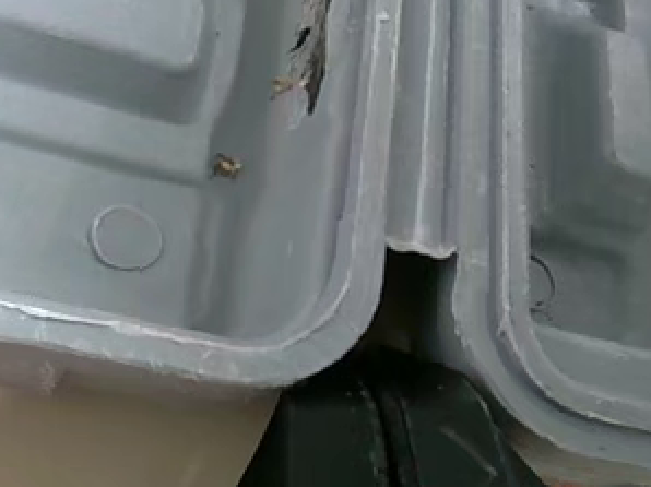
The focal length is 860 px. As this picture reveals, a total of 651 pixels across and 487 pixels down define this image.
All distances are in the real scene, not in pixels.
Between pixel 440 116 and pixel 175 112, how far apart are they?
3.0cm

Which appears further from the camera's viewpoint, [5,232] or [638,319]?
[638,319]

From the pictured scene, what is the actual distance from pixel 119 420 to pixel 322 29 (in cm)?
5.0

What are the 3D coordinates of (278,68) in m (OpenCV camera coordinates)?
(-0.006, -0.021, 0.108)

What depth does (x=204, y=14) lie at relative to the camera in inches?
4.06

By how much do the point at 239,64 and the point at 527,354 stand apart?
0.163ft

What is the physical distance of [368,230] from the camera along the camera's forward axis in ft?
0.271

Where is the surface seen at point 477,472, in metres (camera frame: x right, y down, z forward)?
(0.012, 0.018, 0.069)

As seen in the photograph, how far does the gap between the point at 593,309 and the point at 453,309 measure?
3.6 centimetres

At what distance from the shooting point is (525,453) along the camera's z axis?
85mm

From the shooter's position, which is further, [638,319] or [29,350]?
[638,319]

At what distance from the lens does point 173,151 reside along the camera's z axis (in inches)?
3.86

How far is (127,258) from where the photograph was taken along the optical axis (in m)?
0.091

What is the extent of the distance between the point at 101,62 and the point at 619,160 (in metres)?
0.064

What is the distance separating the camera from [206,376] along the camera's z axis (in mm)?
73

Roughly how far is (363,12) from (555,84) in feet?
0.116

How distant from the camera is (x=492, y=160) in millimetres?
91

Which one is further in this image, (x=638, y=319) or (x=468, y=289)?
(x=638, y=319)

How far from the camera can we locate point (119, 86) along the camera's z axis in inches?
3.82

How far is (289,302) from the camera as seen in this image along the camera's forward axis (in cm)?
8.3

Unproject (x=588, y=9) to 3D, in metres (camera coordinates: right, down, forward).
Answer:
(0.039, -0.035, 0.133)
